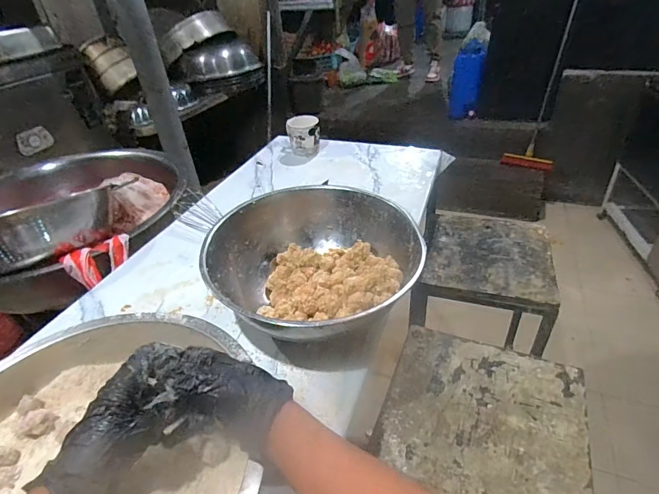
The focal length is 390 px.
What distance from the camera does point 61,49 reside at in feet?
5.621

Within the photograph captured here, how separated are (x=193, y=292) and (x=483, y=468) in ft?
1.736

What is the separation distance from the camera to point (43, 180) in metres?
1.092

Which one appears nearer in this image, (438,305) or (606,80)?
(438,305)

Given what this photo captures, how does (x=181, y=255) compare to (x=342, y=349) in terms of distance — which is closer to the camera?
(x=342, y=349)

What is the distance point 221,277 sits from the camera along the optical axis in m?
0.581

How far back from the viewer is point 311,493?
1.014 ft

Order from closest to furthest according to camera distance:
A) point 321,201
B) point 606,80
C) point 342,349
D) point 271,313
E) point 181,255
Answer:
point 271,313, point 342,349, point 321,201, point 181,255, point 606,80

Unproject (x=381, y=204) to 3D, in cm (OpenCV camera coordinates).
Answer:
(8.9, -7.2, 65.6)

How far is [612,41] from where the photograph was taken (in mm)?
2034

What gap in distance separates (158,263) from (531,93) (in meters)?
2.404

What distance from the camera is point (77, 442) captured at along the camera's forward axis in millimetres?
316

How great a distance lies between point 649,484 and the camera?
1239 millimetres

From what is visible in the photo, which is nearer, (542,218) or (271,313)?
(271,313)

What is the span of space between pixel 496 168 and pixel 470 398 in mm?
2251

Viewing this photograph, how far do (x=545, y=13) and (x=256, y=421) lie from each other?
263.5cm

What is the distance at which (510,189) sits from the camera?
248.7 centimetres

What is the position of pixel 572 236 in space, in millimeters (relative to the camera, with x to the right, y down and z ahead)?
(1446, -61, 2308)

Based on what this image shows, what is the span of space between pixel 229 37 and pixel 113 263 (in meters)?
2.270

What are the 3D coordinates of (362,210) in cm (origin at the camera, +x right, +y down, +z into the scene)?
(6.0, -6.5, 69.3)

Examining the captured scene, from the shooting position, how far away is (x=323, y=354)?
0.551 m

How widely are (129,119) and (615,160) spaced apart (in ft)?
8.890

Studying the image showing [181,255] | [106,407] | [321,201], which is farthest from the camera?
[181,255]
